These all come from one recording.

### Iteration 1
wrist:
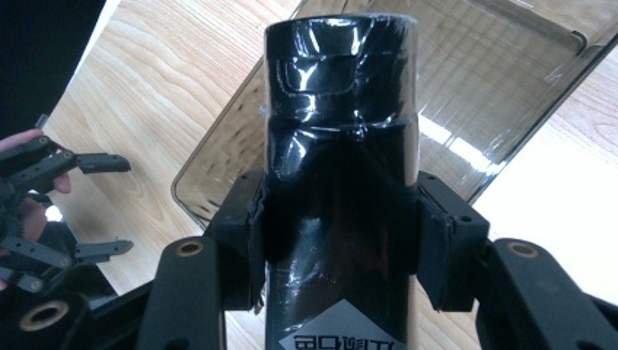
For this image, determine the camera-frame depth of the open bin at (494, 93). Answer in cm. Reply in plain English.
The open bin at (494, 93) sits about 22.8cm away.

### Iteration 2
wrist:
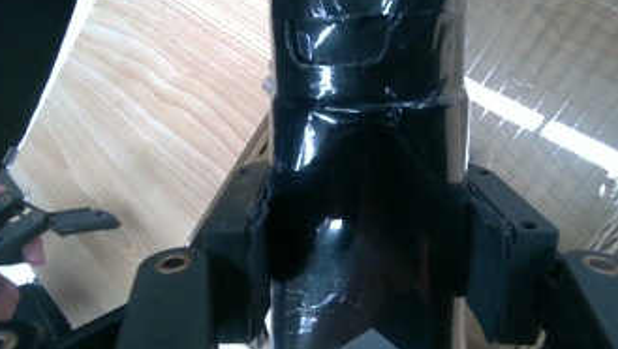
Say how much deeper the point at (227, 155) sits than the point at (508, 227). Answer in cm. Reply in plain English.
By about 22.2cm.
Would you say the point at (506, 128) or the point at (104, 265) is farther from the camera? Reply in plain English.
Probably the point at (104, 265).
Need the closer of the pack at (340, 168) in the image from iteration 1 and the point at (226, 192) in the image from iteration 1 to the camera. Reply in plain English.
The pack at (340, 168) in the image from iteration 1.
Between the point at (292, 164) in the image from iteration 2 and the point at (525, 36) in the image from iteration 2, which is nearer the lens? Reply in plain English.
The point at (292, 164) in the image from iteration 2, it seems.
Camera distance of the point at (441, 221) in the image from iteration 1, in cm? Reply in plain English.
Looks like 7.5cm.
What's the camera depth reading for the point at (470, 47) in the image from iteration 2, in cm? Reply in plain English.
About 22.6cm.
